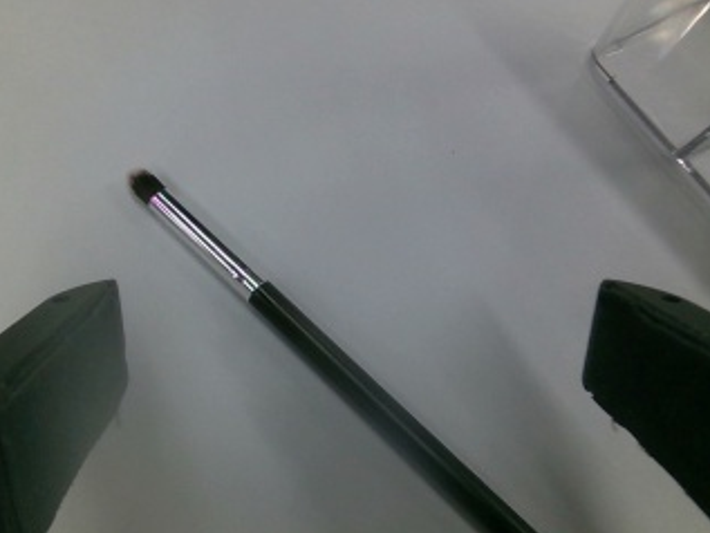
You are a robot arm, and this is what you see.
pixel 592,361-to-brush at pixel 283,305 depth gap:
3.1 cm.
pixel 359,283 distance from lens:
13.1 cm.
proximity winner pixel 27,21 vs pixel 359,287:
Pixel 359,287.
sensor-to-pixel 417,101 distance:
15.0 cm.
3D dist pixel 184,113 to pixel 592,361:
12.9 cm.
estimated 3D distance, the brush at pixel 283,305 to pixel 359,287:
2.1 cm.
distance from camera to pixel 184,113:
14.8 cm.
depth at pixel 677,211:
14.0 cm.
